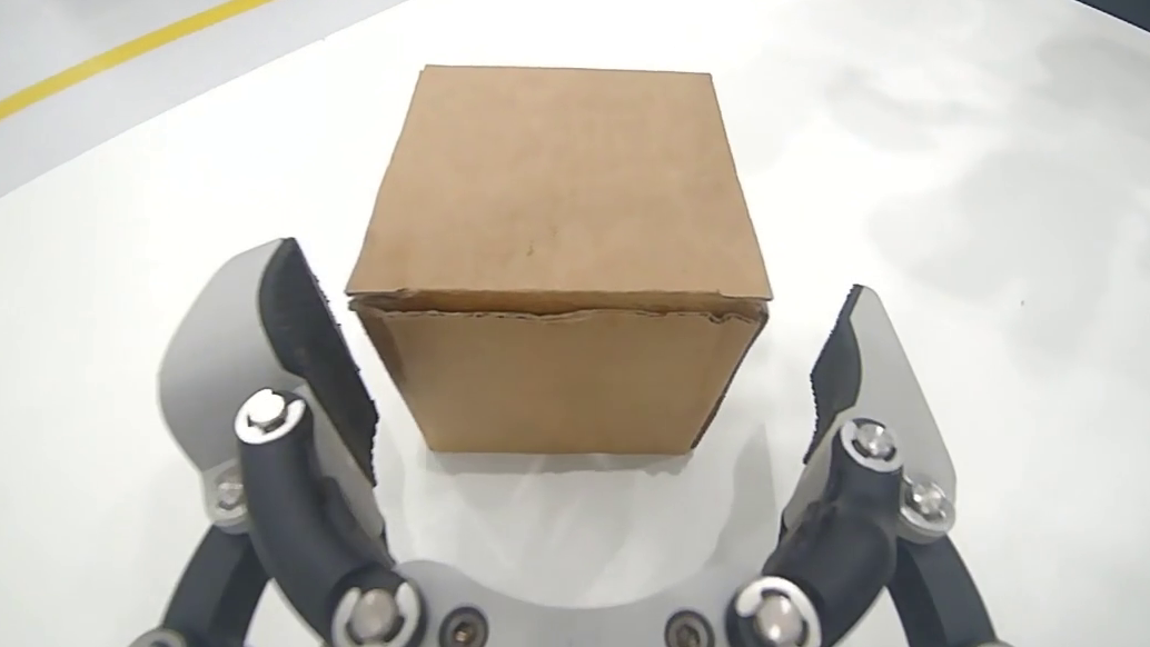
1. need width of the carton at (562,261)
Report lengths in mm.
81 millimeters, roughly.
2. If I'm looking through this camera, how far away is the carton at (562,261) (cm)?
Depth: 10.6 centimeters.
